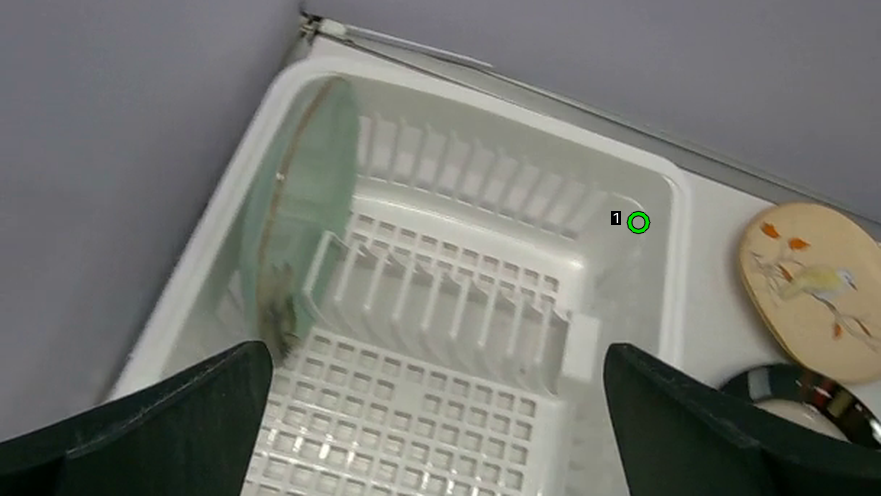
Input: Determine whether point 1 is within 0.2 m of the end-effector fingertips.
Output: No
